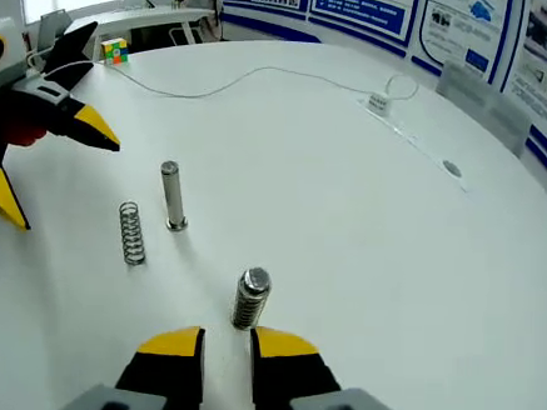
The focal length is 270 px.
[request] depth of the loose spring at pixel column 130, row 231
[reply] roughly 17.5 centimetres
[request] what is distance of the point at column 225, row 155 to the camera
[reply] roughly 27.0 centimetres
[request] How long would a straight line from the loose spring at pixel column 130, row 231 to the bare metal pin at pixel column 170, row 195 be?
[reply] roughly 4.6 centimetres
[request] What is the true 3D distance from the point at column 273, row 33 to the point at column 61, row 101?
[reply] roughly 345.8 centimetres
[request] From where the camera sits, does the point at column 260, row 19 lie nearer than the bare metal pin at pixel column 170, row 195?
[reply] no
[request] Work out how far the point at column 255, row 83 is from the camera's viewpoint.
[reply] roughly 43.7 centimetres
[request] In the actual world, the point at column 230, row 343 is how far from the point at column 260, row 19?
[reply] roughly 377.7 centimetres
